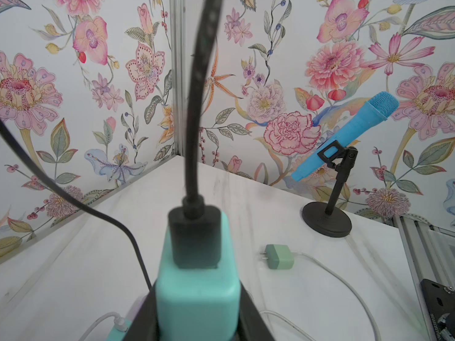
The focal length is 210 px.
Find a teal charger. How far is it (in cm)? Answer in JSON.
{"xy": [198, 295], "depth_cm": 6.3}
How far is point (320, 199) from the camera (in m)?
0.66
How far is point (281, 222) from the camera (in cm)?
52.7
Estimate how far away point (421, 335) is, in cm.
32.4
